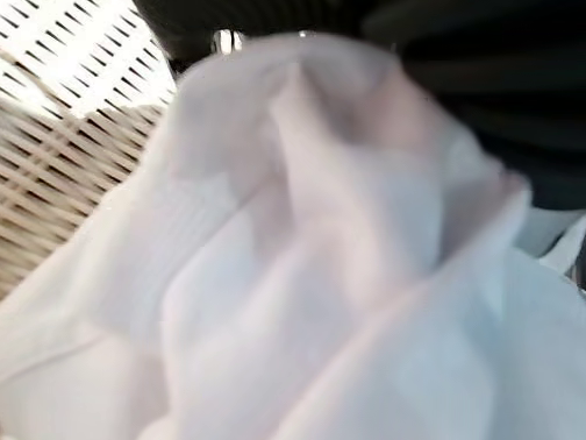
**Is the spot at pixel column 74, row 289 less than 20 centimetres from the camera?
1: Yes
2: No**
1

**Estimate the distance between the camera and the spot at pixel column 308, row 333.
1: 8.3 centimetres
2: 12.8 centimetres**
1

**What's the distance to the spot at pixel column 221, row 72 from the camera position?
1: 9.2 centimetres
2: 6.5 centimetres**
1

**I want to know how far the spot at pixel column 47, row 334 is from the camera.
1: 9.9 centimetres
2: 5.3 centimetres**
1

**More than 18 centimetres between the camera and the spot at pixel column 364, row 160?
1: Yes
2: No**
2

